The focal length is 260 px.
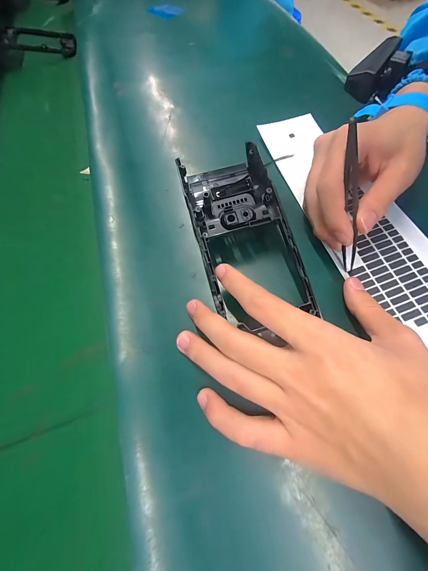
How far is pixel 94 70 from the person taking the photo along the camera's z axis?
0.368 meters

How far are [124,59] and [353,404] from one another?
1.713 feet

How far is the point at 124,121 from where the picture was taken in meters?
0.315

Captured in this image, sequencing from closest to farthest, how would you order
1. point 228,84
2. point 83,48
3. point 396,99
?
1. point 396,99
2. point 228,84
3. point 83,48

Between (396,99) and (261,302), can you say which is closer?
(261,302)

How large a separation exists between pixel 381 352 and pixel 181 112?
1.119 ft

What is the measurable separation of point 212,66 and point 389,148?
32.5 cm

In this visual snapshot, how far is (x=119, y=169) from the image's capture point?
0.904 feet

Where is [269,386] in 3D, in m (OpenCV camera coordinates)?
(0.034, 0.057, 0.161)

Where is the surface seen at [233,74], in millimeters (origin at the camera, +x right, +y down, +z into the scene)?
(31, -319, 346)

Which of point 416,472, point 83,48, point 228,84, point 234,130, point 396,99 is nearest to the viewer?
point 416,472

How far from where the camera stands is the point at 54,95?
0.374 metres

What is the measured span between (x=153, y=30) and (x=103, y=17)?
126mm

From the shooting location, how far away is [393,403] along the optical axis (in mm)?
129

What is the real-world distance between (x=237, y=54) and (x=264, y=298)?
0.433 metres

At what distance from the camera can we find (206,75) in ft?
1.125

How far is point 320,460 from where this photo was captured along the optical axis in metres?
0.148

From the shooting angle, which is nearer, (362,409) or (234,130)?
(362,409)

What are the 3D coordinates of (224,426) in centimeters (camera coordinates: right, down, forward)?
(0.8, 8.0, 16.7)

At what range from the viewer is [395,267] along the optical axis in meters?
0.203

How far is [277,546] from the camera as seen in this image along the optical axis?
163mm

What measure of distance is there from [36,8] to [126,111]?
54.9 centimetres

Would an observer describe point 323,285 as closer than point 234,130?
Yes
